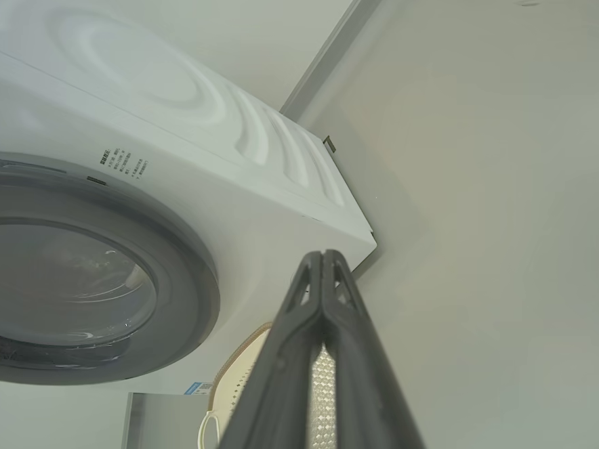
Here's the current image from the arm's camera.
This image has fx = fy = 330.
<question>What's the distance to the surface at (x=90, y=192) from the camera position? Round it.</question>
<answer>0.39 metres.</answer>
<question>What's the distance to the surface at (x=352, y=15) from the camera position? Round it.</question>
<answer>0.93 metres.</answer>
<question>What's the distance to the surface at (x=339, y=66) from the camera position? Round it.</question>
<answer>1.02 metres.</answer>
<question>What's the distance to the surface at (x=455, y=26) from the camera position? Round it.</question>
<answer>0.66 metres.</answer>
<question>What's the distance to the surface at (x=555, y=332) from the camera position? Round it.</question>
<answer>0.37 metres.</answer>
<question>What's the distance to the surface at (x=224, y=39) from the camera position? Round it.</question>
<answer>0.89 metres.</answer>
